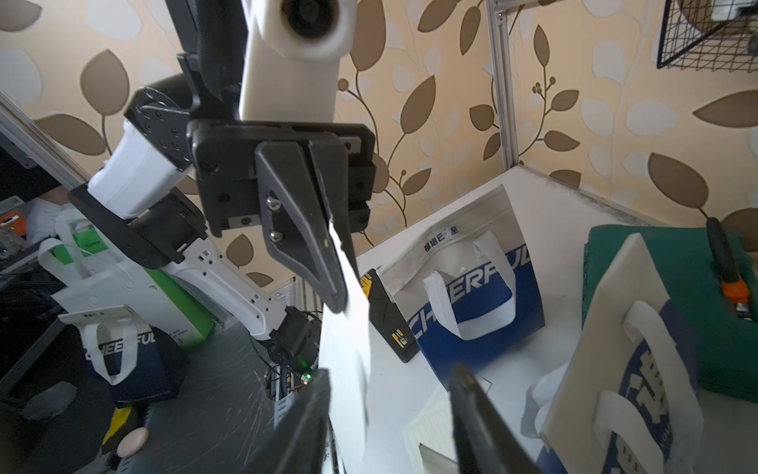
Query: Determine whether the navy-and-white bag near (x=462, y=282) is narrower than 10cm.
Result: no
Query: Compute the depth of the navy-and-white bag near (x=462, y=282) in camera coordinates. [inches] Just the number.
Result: 14.0
